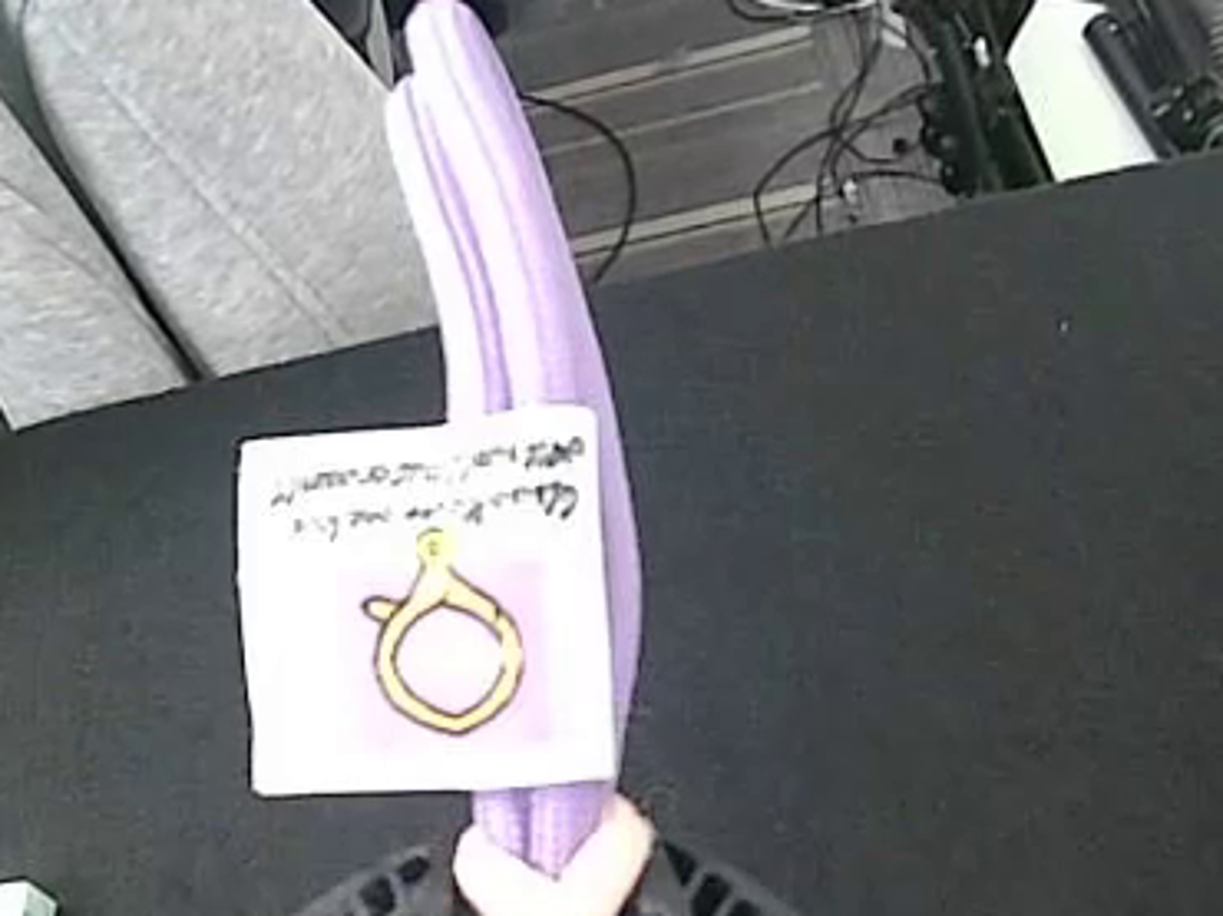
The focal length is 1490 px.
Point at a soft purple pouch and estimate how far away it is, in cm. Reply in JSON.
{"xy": [517, 335], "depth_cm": 13.5}
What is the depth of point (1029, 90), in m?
0.727
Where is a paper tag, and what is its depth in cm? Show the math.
Pixel: (414, 563)
Opposite edges: (244, 615), (607, 592)
Size in the image = √((607 − 244)² + (615 − 592)²) = 364 px
Real size ≈ 3.0 cm
Depth = focal length × real size ÷ size in the image = 1490 × 3.0 ÷ 364 = 12.3 cm
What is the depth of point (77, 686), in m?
0.420
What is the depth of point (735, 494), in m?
0.400
